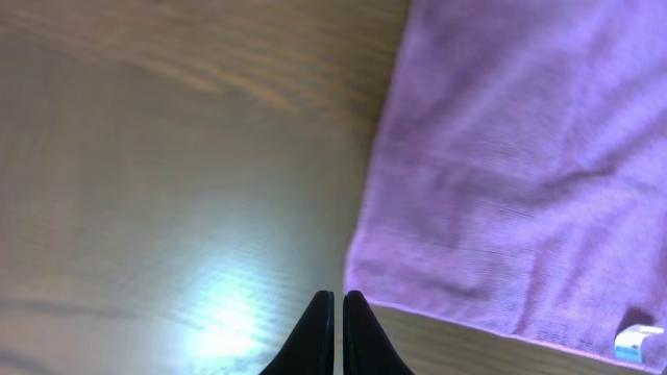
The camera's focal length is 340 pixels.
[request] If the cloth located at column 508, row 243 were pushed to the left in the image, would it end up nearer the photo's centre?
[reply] yes
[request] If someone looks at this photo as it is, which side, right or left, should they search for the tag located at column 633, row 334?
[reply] right
